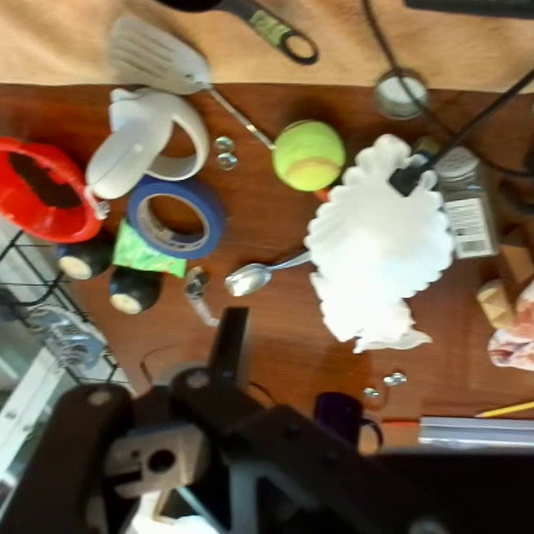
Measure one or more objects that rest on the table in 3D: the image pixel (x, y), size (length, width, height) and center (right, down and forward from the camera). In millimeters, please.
1. yellow-green tennis ball: [308, 155], [61, 50, 57], [41, -109, 490] mm
2. white scalloped cloth: [372, 247], [327, 138, 69], [118, 9, 589] mm

